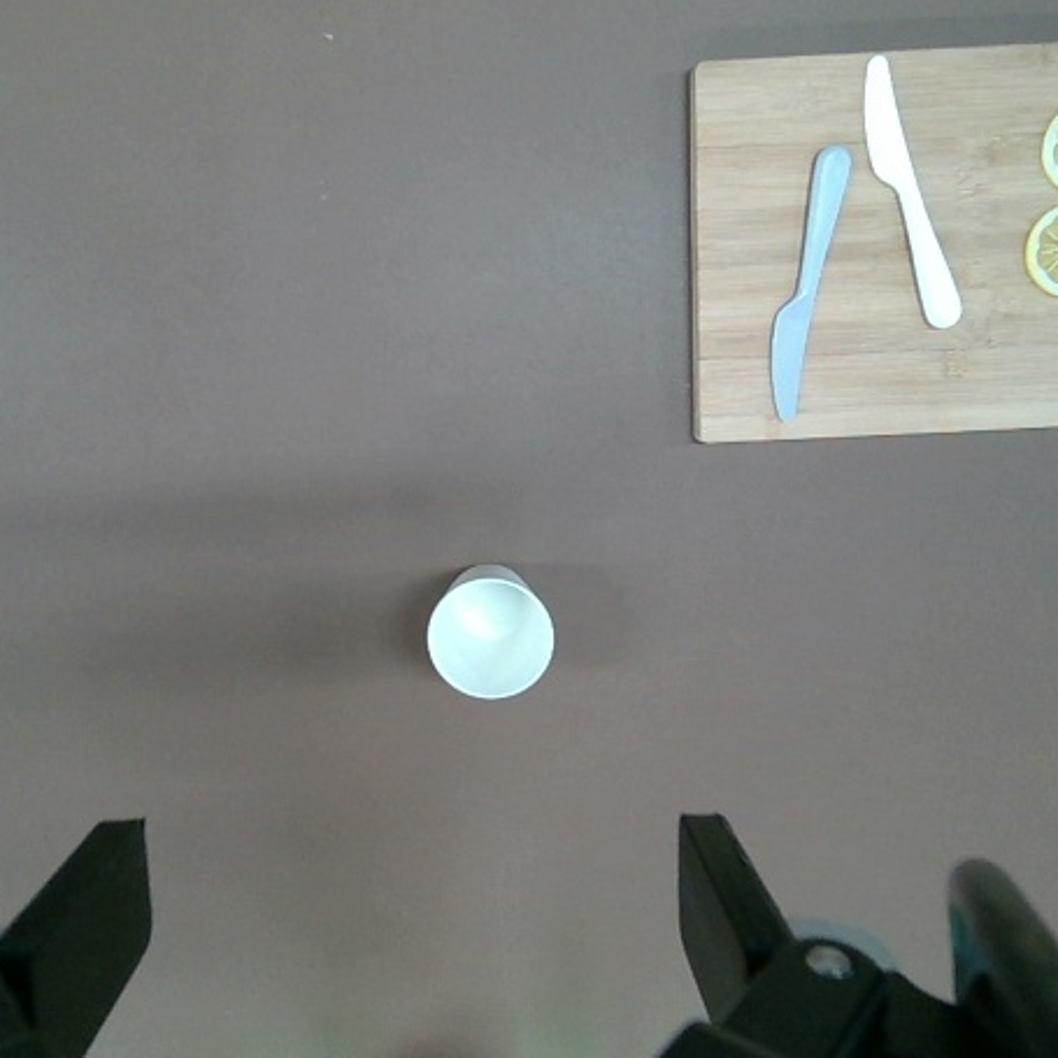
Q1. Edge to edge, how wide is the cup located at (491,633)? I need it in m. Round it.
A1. About 0.08 m.

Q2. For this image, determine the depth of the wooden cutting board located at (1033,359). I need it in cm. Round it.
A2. About 59 cm.

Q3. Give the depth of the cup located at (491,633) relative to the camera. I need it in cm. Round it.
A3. About 57 cm.

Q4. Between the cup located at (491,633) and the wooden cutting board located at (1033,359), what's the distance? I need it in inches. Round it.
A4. About 16 in.

